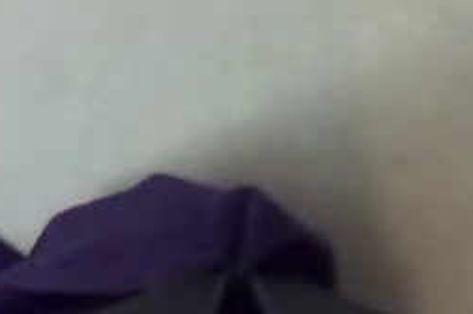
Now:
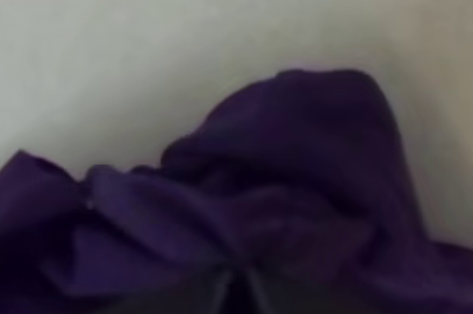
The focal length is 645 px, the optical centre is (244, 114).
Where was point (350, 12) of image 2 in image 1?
out of view
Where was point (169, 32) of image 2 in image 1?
out of view
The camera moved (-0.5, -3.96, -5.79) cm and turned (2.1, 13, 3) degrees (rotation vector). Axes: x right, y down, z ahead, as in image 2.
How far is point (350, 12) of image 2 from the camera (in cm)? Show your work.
Same point in image 1: out of view, so can't triangulate
Depth ≈ 22.5 cm
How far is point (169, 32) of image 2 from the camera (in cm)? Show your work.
Same point in image 1: out of view, so can't triangulate
Depth ≈ 23.5 cm
